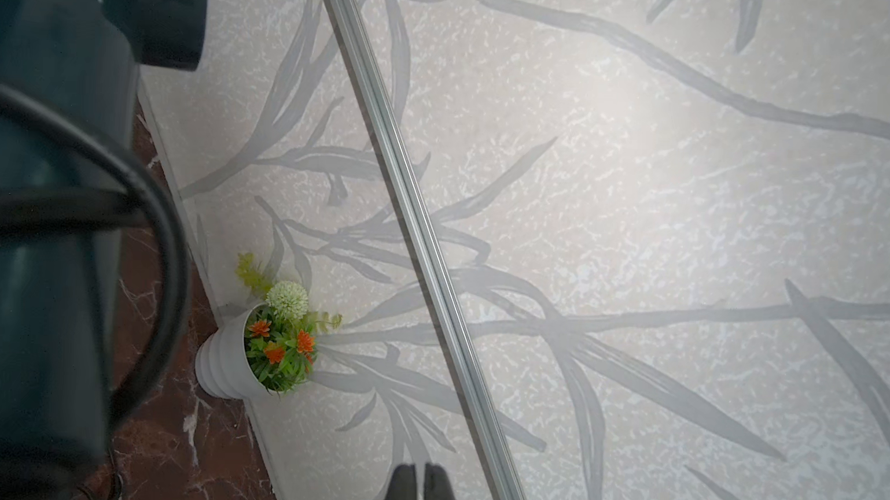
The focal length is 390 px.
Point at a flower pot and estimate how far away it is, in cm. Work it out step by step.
Pixel: (225, 377)
Edge pixels: (221, 328), (235, 397)
Apparent size = sqrt((235 - 221)^2 + (397 - 328)^2) = 70 px
Physical size ≈ 9.6 cm
Depth = focal length * physical size / apparent size = 390 * 9.6 / 70 = 53.5 cm
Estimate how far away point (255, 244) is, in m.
0.661
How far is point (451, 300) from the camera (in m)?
0.535
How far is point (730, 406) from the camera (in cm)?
48.5
